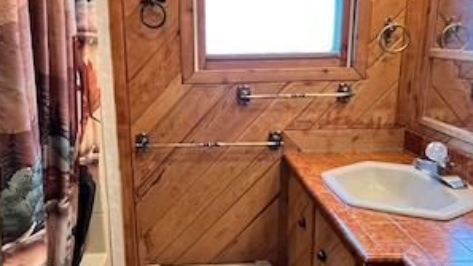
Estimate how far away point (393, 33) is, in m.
1.979
